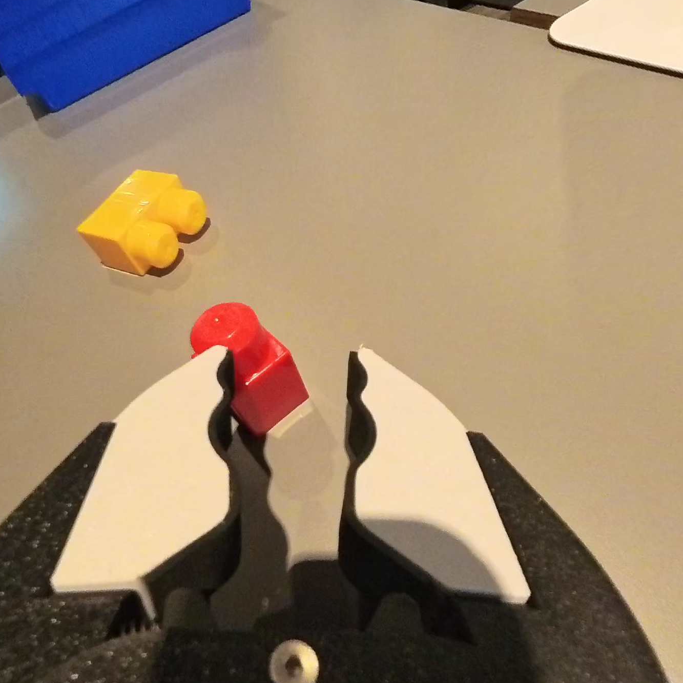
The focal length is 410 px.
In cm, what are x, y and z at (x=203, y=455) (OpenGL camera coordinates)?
(-2.8, -2.3, -7.8)

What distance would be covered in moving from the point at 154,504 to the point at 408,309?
0.552ft

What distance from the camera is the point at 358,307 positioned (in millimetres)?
221

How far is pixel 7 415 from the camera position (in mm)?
210

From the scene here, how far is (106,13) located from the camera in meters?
0.435

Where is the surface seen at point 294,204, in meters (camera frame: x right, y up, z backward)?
(-0.034, 0.090, -0.283)

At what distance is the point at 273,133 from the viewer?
1.121ft

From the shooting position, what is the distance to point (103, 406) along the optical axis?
20.4cm

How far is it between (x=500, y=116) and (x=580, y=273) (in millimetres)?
145

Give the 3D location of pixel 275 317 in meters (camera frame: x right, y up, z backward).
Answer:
(-0.038, 0.012, -0.225)

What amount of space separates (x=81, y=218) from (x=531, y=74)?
35.0cm

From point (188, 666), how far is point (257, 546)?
4.73 inches

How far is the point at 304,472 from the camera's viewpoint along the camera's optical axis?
17.0 cm

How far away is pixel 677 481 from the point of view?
154 mm

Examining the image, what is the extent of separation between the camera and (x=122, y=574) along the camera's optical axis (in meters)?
0.055

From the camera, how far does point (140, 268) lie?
25.8cm
